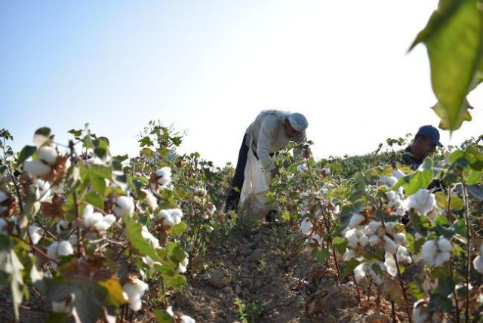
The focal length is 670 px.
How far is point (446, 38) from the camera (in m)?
0.78
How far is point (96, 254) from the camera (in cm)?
181.4
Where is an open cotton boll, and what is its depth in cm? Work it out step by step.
Location: (135, 293)
Opposite edges: (134, 311), (136, 279)
Apparent span = √((136 - 134)² + (311 - 279)²) = 32 px
Real span ≈ 8.4 cm
Distance = focal length · real span / apparent span = 670 · 8.4 / 32 = 175.9 cm
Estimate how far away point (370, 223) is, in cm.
212.3
